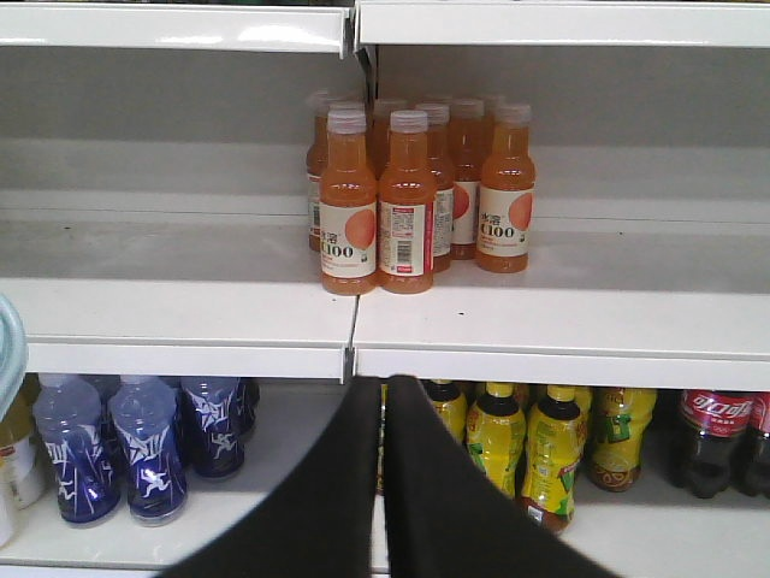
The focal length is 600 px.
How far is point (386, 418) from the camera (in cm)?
9.9
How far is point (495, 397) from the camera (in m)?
0.677
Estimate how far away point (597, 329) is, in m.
0.598
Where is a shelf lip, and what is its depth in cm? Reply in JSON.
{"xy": [255, 29], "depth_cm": 45.0}
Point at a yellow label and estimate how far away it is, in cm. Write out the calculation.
Pixel: (551, 442)
Opposite edges: (527, 458), (577, 464)
Size in pixels = sqrt((577 - 527)^2 + (464 - 458)^2) = 50 px
True size ≈ 5.5 cm
Distance = focal length * true size / size in pixels = 600 * 5.5 / 50 = 66.0 cm
